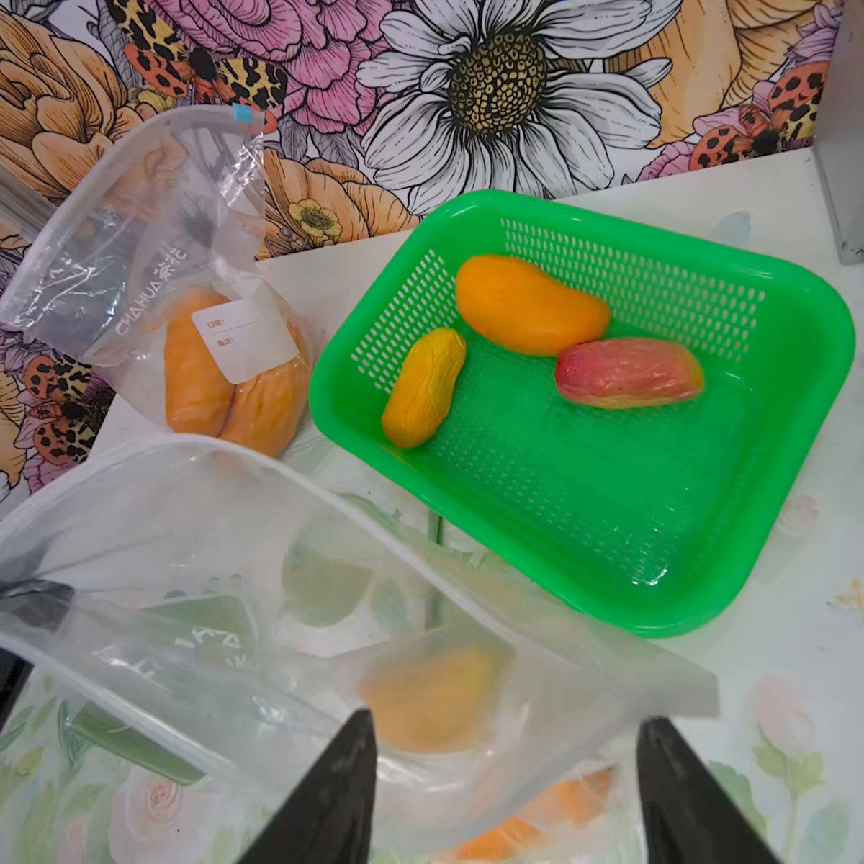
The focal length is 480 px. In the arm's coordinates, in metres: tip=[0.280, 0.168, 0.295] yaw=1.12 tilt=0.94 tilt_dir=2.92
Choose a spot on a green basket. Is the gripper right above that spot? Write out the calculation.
Green basket: pixel (631, 505)
Where the gripper would land: (629, 706)
Gap right in the image ≈ 0.016 m
Gap up in the image ≈ 0.138 m
Image right, in the arm's axes = (cos(yaw), sin(yaw)) = (cos(1.12), sin(1.12)) = (0.436, 0.900)
Image up, in the arm's axes = (-sin(yaw), cos(yaw)) = (-0.900, 0.436)
Move = gap right · image right + gap up · image up = 0.016 · (0.436, 0.900) + 0.138 · (-0.900, 0.436) = (-0.117, 0.075) m
Goal = tip + move = (0.280, 0.168) + (-0.117, 0.075) = (0.163, 0.243) m
Length of the move = √((-0.117)² + 0.075²) = 0.139 m
Lined up (within 0.02 m)? 0.139 ≥ 0.02, so no
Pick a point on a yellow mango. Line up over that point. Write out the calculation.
Yellow mango: pixel (420, 400)
Where the gripper would land: (629, 706)
Gap right in the image ≈ -0.162 m
Gap up in the image ≈ 0.235 m
Image right, in the arm's axes = (cos(yaw), sin(yaw)) = (cos(1.12), sin(1.12)) = (0.436, 0.900)
Image up, in the arm's axes = (-sin(yaw), cos(yaw)) = (-0.900, 0.436)
Move = gap right · image right + gap up · image up = -0.162 · (0.436, 0.900) + 0.235 · (-0.900, 0.436) = (-0.282, -0.043) m
Goal = tip + move = (0.280, 0.168) + (-0.282, -0.043) = (-0.002, 0.125) m
Length of the move = √((-0.282)² + (-0.043)²) = 0.285 m
Lined up before the move (within 0.02 m)? 0.285 ≥ 0.02, so no
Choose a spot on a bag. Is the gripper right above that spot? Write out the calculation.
Bag: pixel (137, 286)
Where the gripper would land: (629, 706)
Gap right in the image ≈ -0.322 m
Gap up in the image ≈ 0.266 m
Image right, in the arm's axes = (cos(yaw), sin(yaw)) = (cos(1.12), sin(1.12)) = (0.436, 0.900)
Image up, in the arm's axes = (-sin(yaw), cos(yaw)) = (-0.900, 0.436)
Move = gap right · image right + gap up · image up = -0.322 · (0.436, 0.900) + 0.266 · (-0.900, 0.436) = (-0.380, -0.174) m
Goal = tip + move = (0.280, 0.168) + (-0.380, -0.174) = (-0.100, -0.006) m
Length of the move = √((-0.380)² + (-0.174)²) = 0.418 m
Lined up (within 0.02 m)? 0.418 ≥ 0.02, so no
